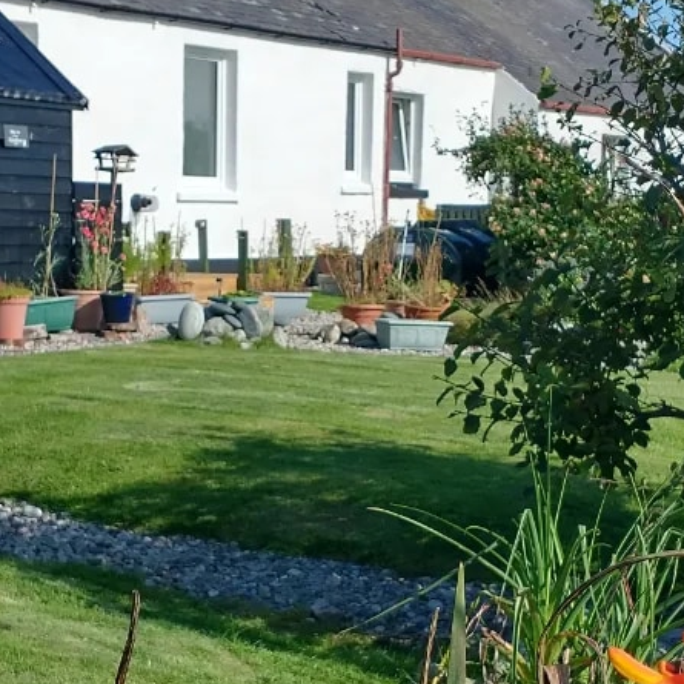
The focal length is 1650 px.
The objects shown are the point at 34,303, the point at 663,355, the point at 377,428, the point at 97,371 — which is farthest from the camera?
the point at 34,303

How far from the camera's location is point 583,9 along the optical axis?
111 feet

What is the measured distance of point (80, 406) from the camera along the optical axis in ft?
37.0

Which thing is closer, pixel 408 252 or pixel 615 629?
pixel 615 629

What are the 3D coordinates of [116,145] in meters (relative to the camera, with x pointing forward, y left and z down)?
(20.01, 2.72, -2.36)

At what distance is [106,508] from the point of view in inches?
335

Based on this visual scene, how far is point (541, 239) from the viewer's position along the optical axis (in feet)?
29.6

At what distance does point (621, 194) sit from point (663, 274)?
7.50ft

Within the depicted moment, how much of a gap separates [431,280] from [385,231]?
200 centimetres

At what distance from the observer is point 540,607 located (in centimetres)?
500

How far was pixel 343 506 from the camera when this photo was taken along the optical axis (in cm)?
858

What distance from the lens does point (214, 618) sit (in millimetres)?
6580

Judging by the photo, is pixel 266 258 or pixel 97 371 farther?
pixel 266 258

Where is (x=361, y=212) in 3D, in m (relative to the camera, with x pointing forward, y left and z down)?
(24.71, -0.30, -1.91)

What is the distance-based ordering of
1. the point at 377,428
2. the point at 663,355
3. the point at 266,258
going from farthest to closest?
the point at 266,258 → the point at 377,428 → the point at 663,355

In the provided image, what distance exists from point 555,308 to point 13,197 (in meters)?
11.0

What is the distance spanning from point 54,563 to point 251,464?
2.38 metres

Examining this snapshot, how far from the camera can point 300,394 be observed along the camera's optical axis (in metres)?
12.7

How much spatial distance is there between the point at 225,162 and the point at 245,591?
1604 cm

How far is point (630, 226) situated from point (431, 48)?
19.7 meters

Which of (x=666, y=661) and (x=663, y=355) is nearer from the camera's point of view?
(x=666, y=661)

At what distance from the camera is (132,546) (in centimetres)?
785

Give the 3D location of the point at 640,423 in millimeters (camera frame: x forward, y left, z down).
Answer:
(6594, -1191, 327)
